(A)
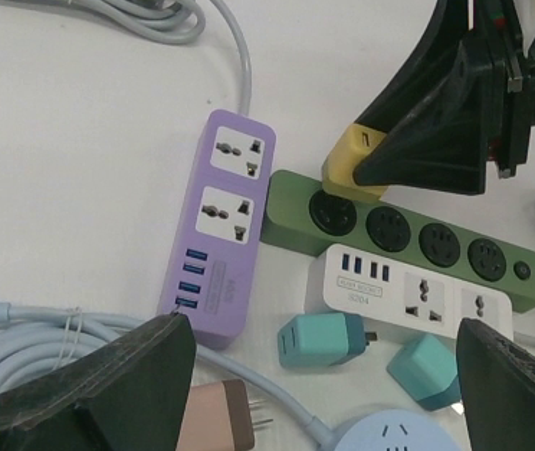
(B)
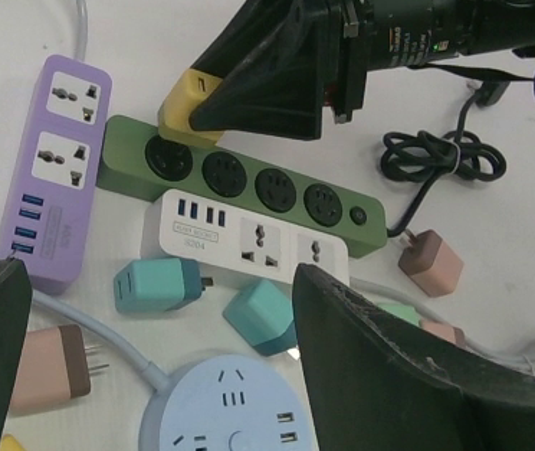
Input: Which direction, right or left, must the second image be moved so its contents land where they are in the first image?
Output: Right.
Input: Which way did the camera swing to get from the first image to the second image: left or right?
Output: Right.
